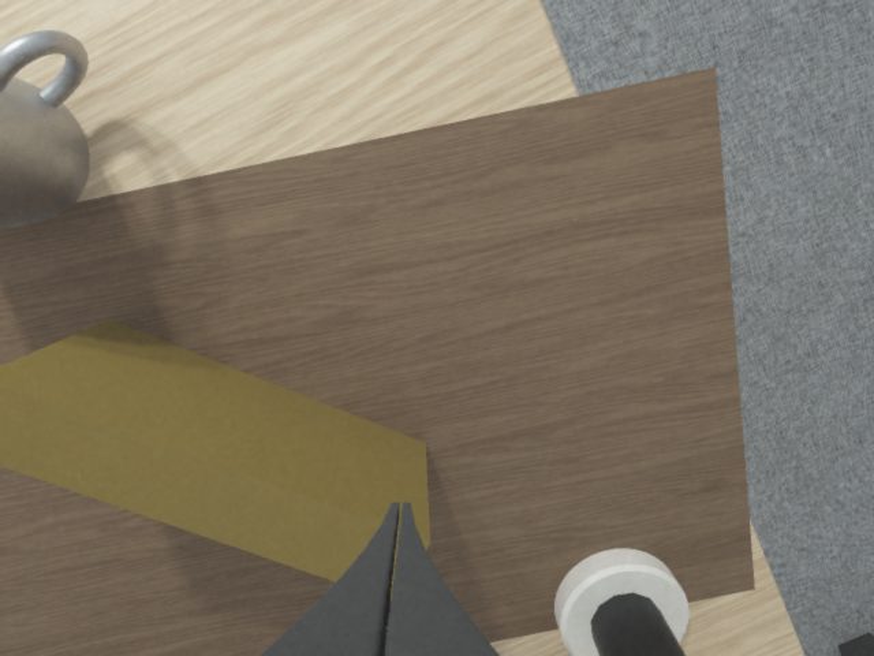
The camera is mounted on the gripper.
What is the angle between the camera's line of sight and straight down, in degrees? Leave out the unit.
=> 14
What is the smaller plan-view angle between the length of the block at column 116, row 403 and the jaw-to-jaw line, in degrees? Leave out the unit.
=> 23
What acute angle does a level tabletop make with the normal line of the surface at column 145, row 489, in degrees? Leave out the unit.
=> 90
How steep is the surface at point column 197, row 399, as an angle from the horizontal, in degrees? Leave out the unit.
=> 90
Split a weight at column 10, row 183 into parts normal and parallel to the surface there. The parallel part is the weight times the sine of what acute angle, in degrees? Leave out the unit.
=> 90
